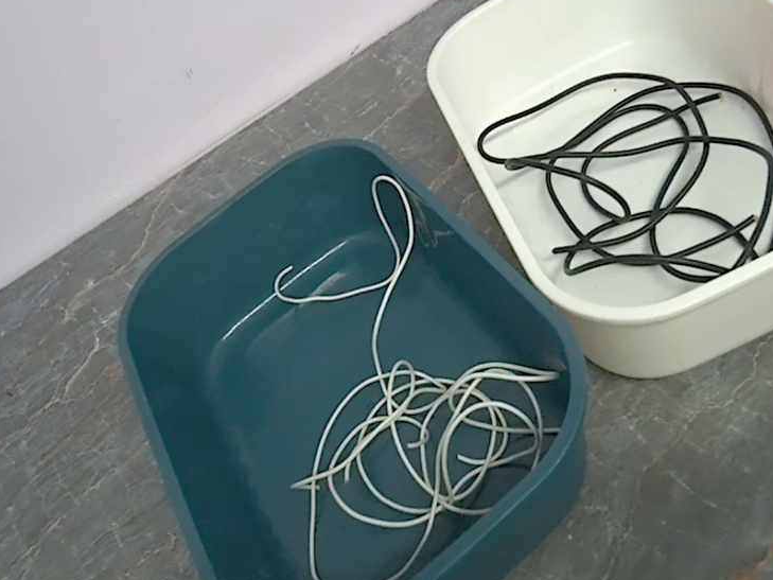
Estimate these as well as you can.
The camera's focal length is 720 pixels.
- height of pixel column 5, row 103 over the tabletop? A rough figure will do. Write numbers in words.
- ninety-three millimetres
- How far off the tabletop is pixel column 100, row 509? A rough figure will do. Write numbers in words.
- zero millimetres
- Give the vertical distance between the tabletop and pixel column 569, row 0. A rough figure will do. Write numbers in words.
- forty-seven millimetres
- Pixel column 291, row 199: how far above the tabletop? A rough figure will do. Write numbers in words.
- forty-eight millimetres
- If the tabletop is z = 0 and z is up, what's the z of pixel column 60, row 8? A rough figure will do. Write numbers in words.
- one hundred twenty-three millimetres
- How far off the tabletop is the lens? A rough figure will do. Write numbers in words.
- two hundred eighty-nine millimetres
